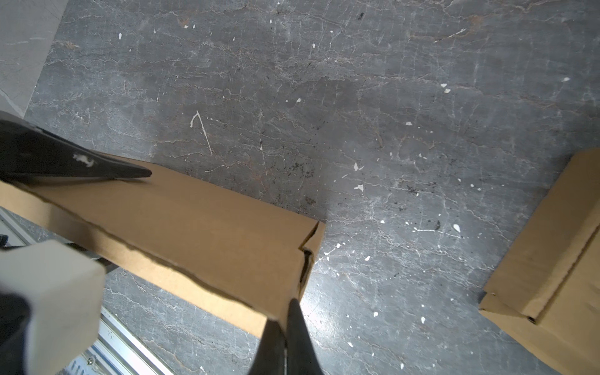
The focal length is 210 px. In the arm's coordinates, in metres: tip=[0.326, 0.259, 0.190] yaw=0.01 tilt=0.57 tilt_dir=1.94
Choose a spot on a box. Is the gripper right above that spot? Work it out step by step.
Box: pixel (523, 287)
Spot straight below the gripper: (315, 239)
Gap right in the image ≈ 0.189 m
Gap up in the image ≈ -0.028 m
Image right, in the arm's axes = (cos(yaw), sin(yaw)) = (cos(0.01), sin(0.01)) = (1.000, 0.010)
Image up, in the arm's axes = (-sin(yaw), cos(yaw)) = (-0.010, 1.000)
Move = gap right * image right + gap up * image up = 0.189 * (1.000, 0.010) + (-0.028) * (-0.010, 1.000) = (0.189, -0.026) m
New position = tip + move = (0.326, 0.259) + (0.189, -0.026) = (0.515, 0.233) m
Distance to move = sqrt(0.189^2 + (-0.026)^2) = 0.191 m
Lined up (within 0.02 m)? 0.191 >= 0.02, so no
